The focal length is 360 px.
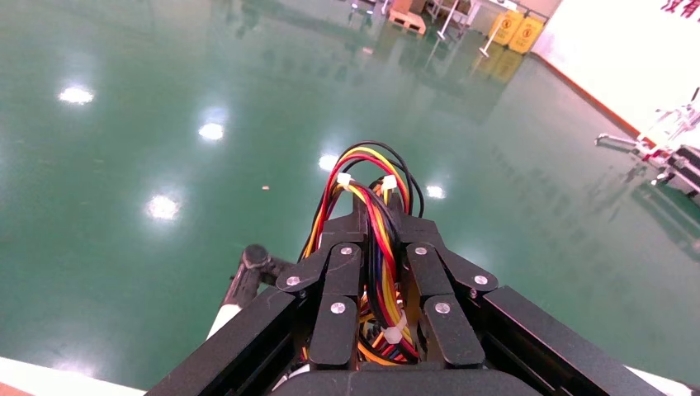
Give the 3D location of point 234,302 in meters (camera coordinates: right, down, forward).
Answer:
(-0.122, 0.103, 0.369)

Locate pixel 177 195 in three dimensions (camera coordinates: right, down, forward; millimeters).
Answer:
(-799, -27, 1634)

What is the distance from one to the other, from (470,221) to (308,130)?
125.7 cm

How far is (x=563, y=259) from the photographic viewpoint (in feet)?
7.94

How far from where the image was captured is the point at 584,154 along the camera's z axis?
433.0cm

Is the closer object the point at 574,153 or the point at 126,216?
the point at 126,216

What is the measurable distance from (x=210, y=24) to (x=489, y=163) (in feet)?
9.27

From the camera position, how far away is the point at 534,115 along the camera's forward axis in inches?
189.43

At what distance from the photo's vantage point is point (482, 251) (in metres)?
2.16

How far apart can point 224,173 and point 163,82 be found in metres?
0.94

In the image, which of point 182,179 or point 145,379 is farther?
point 182,179

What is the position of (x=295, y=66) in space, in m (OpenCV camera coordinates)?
(-0.522, -1.233, 3.269)

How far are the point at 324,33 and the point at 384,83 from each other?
1.20 metres

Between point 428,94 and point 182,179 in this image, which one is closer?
point 182,179

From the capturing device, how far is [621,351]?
6.319 feet

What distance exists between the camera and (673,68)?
201.83 inches

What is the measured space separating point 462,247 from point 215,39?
265.3 centimetres

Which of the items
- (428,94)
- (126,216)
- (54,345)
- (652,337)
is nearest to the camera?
(54,345)

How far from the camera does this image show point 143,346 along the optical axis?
1.12 meters

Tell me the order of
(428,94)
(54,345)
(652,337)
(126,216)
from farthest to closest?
(428,94)
(652,337)
(126,216)
(54,345)

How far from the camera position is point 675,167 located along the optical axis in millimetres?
4475

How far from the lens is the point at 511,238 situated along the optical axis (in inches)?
93.60

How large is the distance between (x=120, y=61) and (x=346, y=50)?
2.47m
